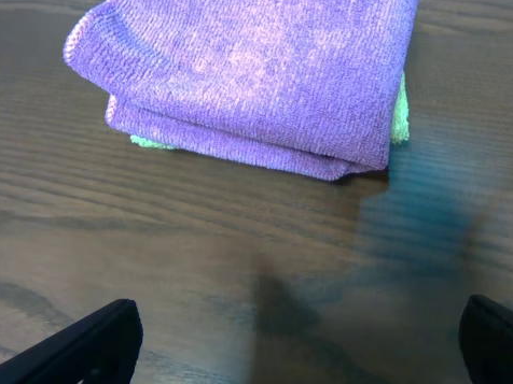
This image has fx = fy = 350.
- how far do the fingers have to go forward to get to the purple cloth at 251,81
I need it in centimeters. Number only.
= 8.5
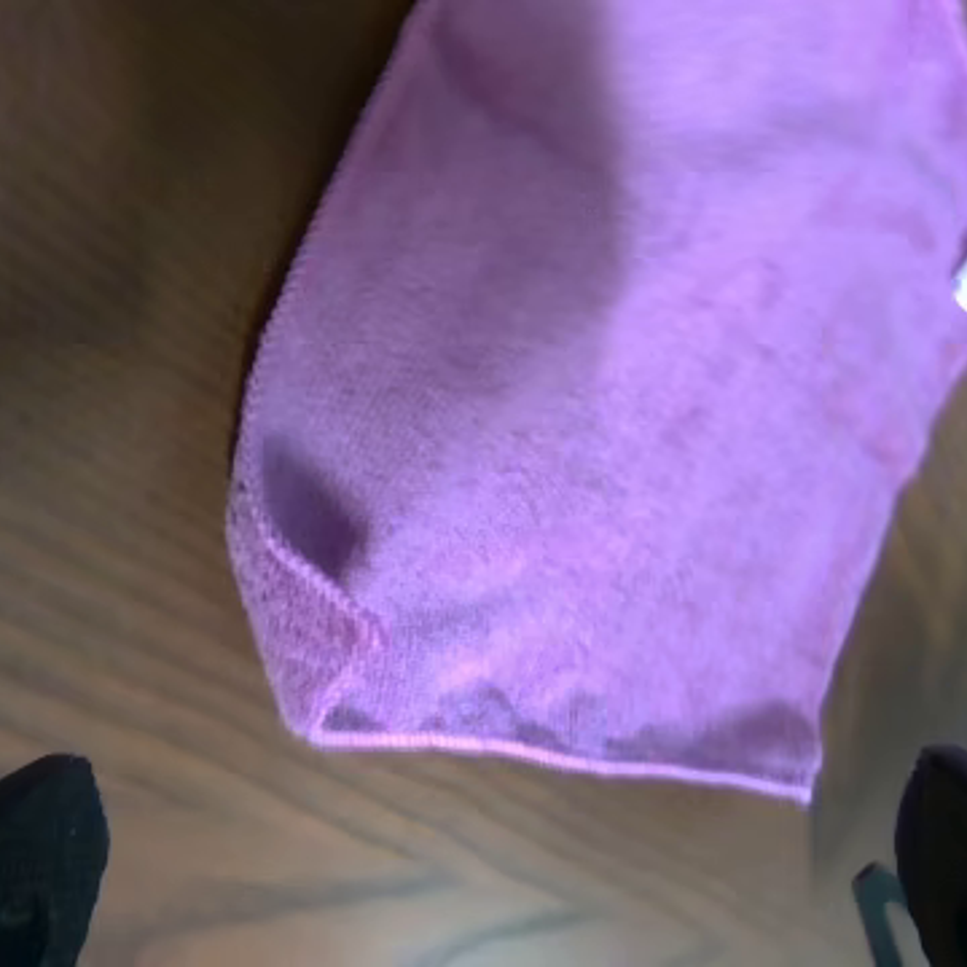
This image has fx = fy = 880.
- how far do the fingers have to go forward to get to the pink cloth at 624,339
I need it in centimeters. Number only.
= 17.2
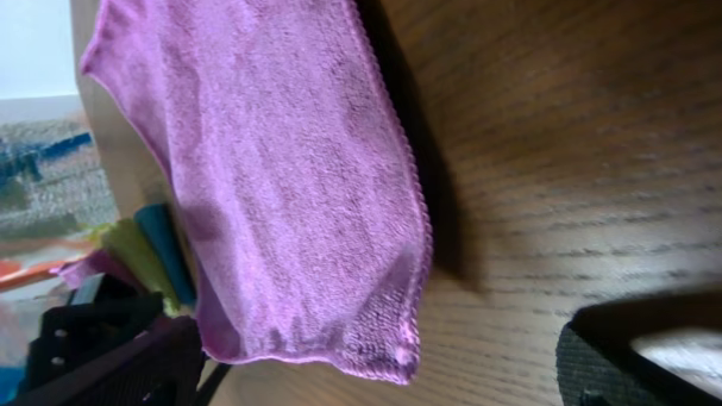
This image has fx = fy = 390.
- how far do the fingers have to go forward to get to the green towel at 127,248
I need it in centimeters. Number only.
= 27.4
